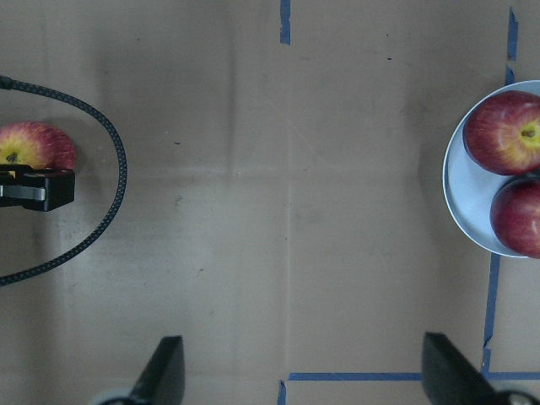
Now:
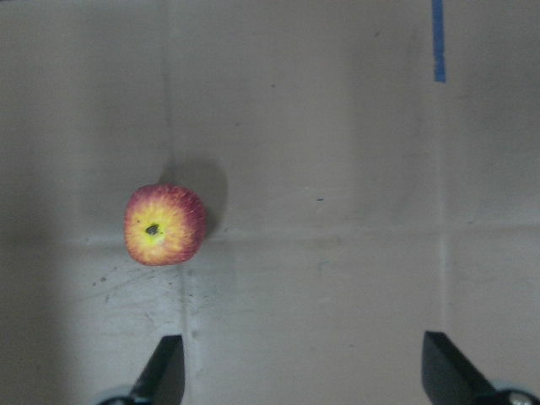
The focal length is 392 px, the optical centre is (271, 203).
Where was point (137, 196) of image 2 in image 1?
[3, 129]
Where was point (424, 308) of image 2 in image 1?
[265, 242]
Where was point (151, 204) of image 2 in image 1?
[11, 136]
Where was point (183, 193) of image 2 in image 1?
[43, 129]
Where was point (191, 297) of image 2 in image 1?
[64, 223]
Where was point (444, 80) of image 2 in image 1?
[289, 42]
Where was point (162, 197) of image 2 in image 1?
[21, 131]
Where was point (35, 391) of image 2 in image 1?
out of view
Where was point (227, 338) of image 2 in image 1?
[96, 260]
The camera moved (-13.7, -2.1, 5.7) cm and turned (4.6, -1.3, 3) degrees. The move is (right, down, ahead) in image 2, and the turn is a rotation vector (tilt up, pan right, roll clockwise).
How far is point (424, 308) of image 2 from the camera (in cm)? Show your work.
Match in image 1: (265, 242)
Lens distortion: small
Corrected for the turn = (265, 242) rotated by (-4.6, 1.3, -3) degrees = (277, 274)
Shift in x = 277 - 424 = -147 px
Pixels from centre = 277 - 271 = 6 px
Depth = (focal length * move right - pixels from centre * move ahead) / shift = (392 * (-13.7) - 6 * 5.7) / (-147) = (-5370.4 - 34.2) / (-147) = -5404.6 / (-147) = 36.8 cm
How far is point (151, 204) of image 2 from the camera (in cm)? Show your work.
Match in image 1: (11, 136)
Lens distortion: small
Corrected for the turn = (11, 136) rotated by (-4.6, 1.3, -3) degrees = (24, 182)
Shift in x = 24 - 151 = -127 px
Pixels from centre = 24 - 271 = -247 px
Depth = (focal length * move right - pixels from centre * move ahead) / shift = (392 * (-13.7) - (-247) * 5.7) / (-127) = (-5370.4 - (-1407.9)) / (-127) = -3962.5 / (-127) = 31.2 cm
